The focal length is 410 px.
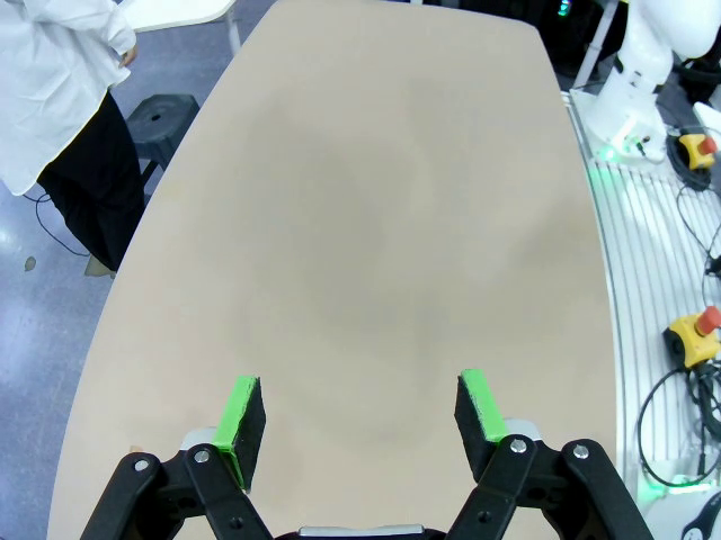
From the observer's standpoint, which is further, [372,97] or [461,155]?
[372,97]

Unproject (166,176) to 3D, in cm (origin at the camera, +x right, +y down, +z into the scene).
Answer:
(-27.3, -14.3, 52.3)

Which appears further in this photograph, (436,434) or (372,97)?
(372,97)

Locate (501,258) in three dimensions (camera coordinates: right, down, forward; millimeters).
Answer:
(166, -22, 458)

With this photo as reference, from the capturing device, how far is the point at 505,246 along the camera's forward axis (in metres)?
0.465

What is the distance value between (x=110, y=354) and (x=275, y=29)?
2.223ft

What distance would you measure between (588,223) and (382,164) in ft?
0.945

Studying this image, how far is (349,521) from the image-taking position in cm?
32.7

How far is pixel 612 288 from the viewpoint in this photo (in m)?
0.594

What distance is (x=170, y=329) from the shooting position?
0.415 metres

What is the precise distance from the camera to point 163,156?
1.272 metres

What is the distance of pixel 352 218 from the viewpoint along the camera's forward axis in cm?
48.1

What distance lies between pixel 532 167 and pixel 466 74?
0.227 meters

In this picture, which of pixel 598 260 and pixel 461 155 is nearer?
pixel 598 260

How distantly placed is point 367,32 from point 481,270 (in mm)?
545

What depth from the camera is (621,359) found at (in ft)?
1.766

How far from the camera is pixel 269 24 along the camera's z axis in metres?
0.728

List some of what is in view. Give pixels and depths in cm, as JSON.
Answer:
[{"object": "bare beige table", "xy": [383, 224], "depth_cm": 47.8}]
